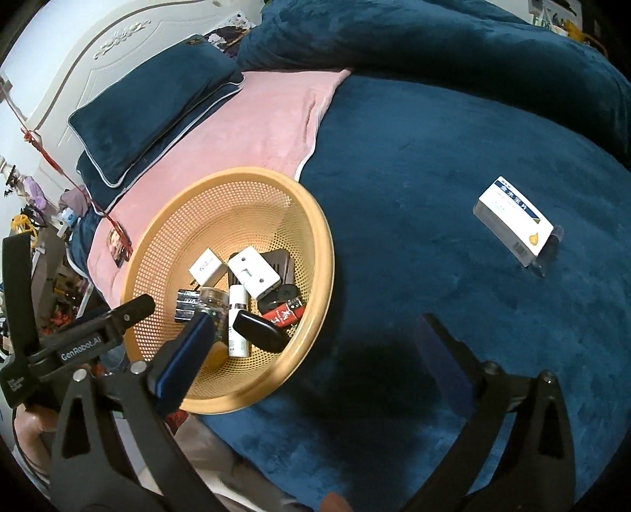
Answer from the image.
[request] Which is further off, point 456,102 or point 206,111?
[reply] Point 206,111 is the more distant one.
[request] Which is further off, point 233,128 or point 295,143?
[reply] Point 233,128 is the more distant one.
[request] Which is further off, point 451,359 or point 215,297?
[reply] Point 215,297 is the more distant one.
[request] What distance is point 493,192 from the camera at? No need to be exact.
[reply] 24 centimetres or so.
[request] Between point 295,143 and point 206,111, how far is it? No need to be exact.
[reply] My estimate is 46 centimetres.
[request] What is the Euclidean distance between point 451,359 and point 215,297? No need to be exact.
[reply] 28 centimetres or so.
